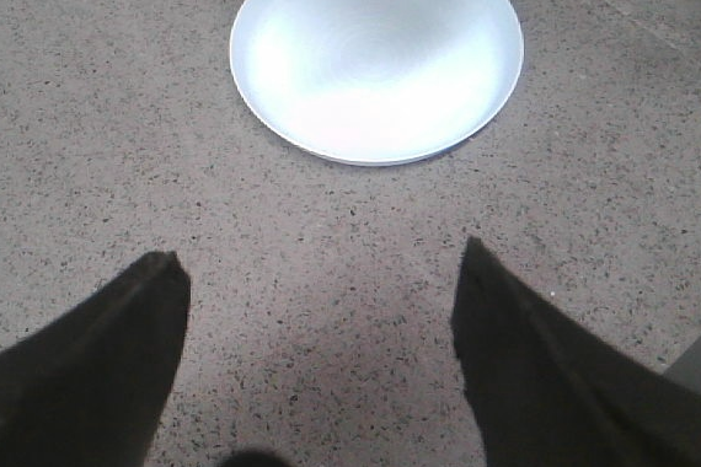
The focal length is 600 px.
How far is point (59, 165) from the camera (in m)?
0.37
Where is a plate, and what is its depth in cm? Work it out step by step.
Position in the image: (376, 52)
Endpoints: (235, 22), (514, 86)
Size in pixels = √((514 − 235)² + (86 − 22)²) = 286 px
Actual size ≈ 18.0 cm
Distance from the camera = focal length × actual size ÷ size in pixels = 600 × 18.0 ÷ 286 = 37.8 cm
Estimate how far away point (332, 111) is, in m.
0.37
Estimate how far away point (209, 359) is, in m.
0.30
